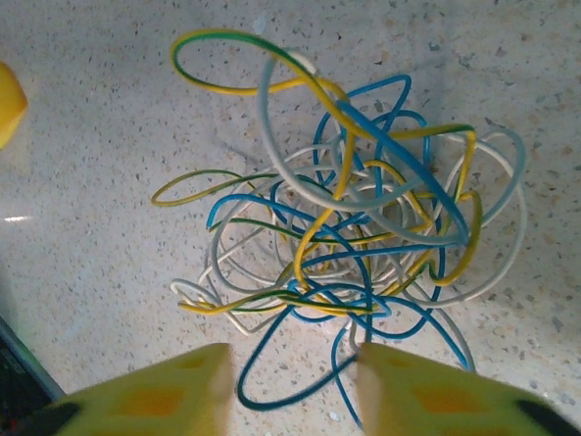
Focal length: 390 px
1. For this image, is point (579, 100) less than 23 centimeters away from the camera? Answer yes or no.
Yes
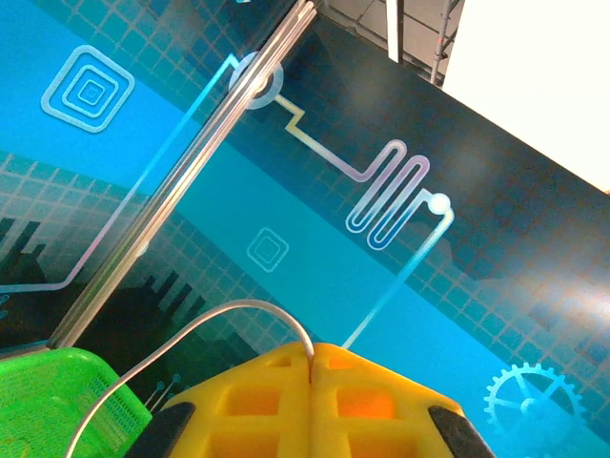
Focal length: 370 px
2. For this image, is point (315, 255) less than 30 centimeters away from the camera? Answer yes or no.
No
